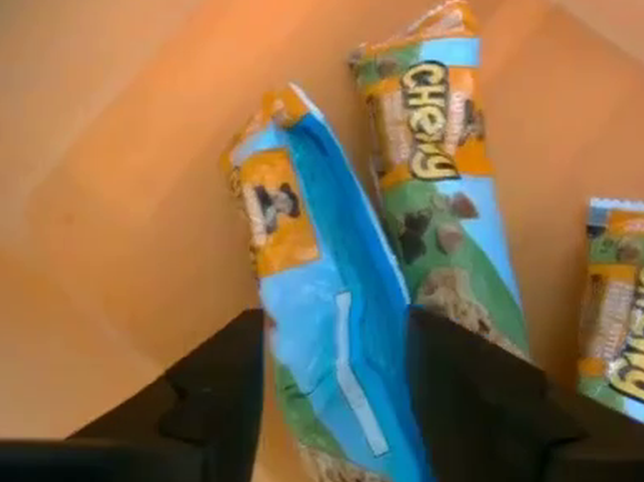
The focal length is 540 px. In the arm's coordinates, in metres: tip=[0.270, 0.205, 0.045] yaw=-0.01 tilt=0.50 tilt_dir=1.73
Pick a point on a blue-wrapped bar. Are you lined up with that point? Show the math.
Blue-wrapped bar: at (338, 356)
Spot straight below the gripper: (317, 328)
Offset right in the image ≈ 0.004 m
Offset up in the image ≈ -0.006 m
Image right, in the arm's axes = (cos(yaw), sin(yaw)) = (cos(-0.01), sin(-0.01)) = (1.000, -0.010)
Image up, in the arm's axes = (-sin(yaw), cos(yaw)) = (0.010, 1.000)
Move = offset right × image right + offset up × image up = 0.004 × (1.000, -0.010) + (-0.006) × (0.010, 1.000) = (0.004, -0.006) m
Goal = tip + move = (0.270, 0.205) + (0.004, -0.006) = (0.274, 0.199) m
Length of the move = √(0.004² + (-0.006)²) = 0.007 m
Lined up (within 0.02 m)? 0.007 < 0.02, so yes
